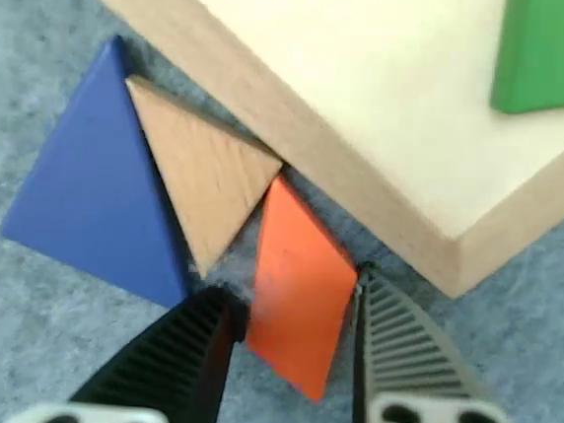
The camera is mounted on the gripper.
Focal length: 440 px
Give me the direct distance from the orange parallelogram located at (296, 303) to the wood-coloured triangle located at (203, 175). Measure in cm. Round it. Answer: 4 centimeters
Report the depth value at the dark blue triangle located at (95, 199). Measure in cm. Round it. Answer: 9 centimeters
Report the depth value at the spot at (543, 159). Measure in cm. Round it. Answer: 10 centimeters
What's the camera depth reading for the wood-coloured triangle located at (203, 175), in cm? Round it. Answer: 9 centimeters
Which is nearer in depth, the spot at (247, 299) or the spot at (535, 363)? Answer: the spot at (247, 299)
How far does the spot at (286, 116) lie from the point of view of this shot, in cm? Round it. Answer: 9 centimeters
How far away does the orange parallelogram located at (296, 303) sit from the point where this was shot, in cm? Round it. Answer: 11 centimeters
